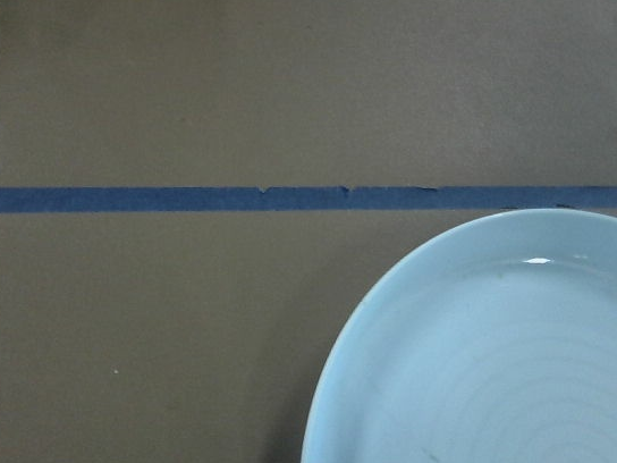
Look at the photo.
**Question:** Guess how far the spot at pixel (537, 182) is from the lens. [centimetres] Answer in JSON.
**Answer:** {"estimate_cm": 21.7}

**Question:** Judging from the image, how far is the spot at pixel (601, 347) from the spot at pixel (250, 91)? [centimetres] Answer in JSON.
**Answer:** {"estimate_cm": 16.2}

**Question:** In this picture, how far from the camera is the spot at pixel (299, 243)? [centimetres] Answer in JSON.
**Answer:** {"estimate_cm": 19.1}

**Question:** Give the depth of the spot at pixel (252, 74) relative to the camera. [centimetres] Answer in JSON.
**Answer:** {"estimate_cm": 21.6}

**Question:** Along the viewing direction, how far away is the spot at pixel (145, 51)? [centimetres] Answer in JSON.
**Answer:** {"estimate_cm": 21.2}

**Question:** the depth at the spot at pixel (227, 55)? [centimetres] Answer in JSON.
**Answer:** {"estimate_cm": 21.8}

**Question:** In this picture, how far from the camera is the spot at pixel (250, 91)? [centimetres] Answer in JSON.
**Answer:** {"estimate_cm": 21.3}

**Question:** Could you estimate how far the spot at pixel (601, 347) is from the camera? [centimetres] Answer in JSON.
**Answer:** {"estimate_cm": 18.9}

